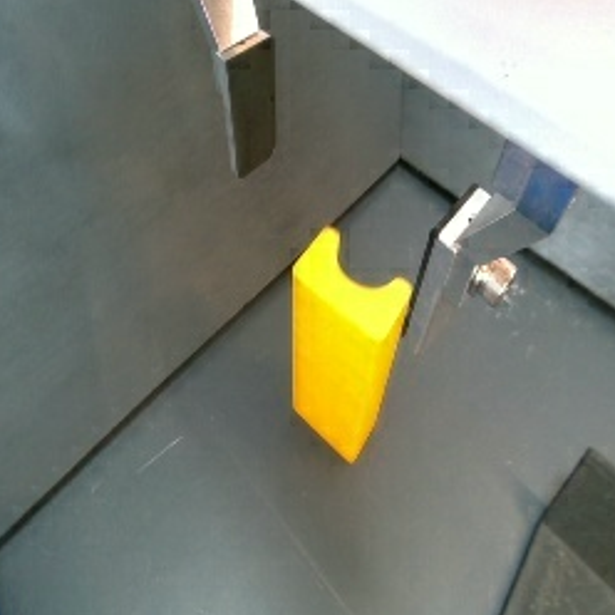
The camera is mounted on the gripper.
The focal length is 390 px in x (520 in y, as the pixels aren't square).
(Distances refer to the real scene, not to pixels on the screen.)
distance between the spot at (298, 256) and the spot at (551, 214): 22.6 cm
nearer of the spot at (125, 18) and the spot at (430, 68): the spot at (430, 68)
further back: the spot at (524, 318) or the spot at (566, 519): the spot at (524, 318)
